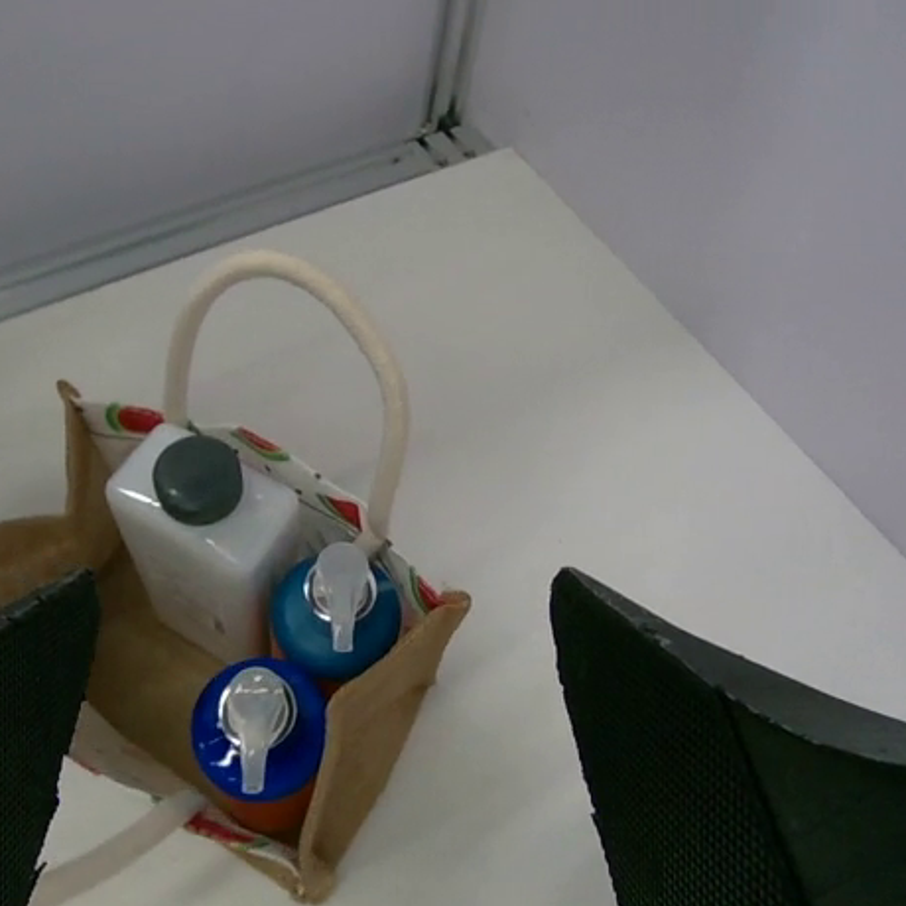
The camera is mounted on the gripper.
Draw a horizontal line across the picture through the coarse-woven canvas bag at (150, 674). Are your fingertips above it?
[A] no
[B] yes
[B]
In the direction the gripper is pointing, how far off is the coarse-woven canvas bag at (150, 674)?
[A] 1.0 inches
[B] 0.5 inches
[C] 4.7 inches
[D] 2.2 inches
[C]
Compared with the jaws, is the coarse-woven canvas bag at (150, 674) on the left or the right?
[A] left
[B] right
[A]
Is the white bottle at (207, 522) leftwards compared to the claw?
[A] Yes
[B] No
[A]
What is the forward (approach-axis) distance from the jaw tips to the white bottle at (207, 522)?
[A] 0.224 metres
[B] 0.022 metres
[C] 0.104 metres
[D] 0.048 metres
[C]
